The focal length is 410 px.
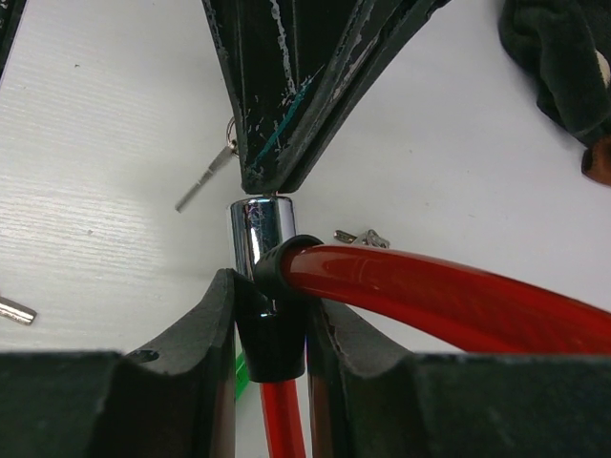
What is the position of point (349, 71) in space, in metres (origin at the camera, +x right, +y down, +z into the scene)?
(0.013, -0.047, 0.123)

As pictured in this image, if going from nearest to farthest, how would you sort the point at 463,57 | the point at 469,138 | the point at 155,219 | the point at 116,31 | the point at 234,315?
the point at 234,315 < the point at 155,219 < the point at 116,31 < the point at 469,138 < the point at 463,57

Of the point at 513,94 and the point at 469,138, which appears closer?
the point at 469,138

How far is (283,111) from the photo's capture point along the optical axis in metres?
0.127

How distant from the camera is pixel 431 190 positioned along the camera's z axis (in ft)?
1.054

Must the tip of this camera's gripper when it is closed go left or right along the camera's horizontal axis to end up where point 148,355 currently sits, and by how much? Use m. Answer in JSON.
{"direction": "left", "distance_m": 0.017}

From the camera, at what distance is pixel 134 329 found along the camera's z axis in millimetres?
203

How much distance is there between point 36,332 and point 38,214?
0.191 ft

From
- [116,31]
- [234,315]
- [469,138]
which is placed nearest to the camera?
[234,315]

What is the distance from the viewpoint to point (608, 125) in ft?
1.322

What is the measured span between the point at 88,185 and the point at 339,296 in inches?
7.04

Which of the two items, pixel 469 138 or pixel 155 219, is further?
pixel 469 138

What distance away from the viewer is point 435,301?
6.7cm

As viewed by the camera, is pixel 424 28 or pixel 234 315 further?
pixel 424 28

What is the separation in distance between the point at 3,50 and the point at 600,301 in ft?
1.563

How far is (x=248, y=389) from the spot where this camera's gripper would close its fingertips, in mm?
101

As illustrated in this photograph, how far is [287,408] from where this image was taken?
4.93 inches

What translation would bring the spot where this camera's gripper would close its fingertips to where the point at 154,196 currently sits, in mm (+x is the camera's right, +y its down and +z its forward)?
(-74, -36, 77)

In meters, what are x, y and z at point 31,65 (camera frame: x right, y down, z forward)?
(-0.151, -0.090, 0.216)

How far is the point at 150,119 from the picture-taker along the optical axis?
0.780 feet

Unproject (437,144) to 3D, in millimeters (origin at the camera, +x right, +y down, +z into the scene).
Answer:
(106, -68, 338)

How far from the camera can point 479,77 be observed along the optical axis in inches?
15.30

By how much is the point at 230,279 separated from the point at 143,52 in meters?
0.189

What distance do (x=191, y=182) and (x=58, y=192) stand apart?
0.070 meters

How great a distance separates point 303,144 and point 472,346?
8.6 centimetres

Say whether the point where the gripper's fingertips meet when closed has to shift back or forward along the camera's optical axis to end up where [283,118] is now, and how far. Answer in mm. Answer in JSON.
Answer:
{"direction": "back", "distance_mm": 21}

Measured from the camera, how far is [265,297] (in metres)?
0.122
